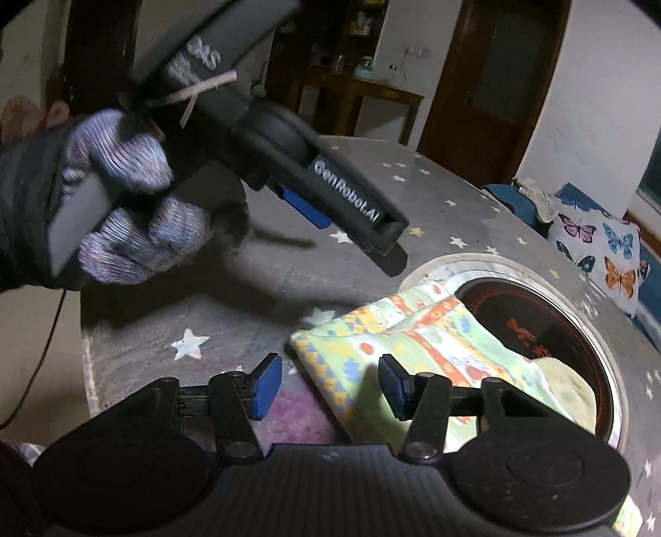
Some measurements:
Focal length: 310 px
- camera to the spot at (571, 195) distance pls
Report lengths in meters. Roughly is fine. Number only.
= 1.31
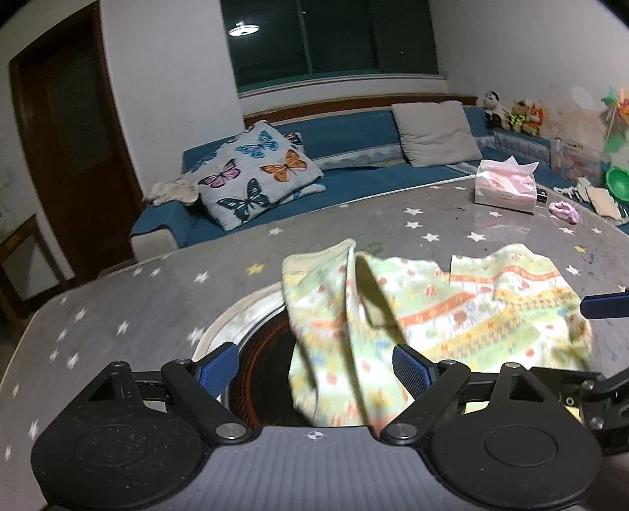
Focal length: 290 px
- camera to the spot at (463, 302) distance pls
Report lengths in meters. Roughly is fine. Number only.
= 0.25
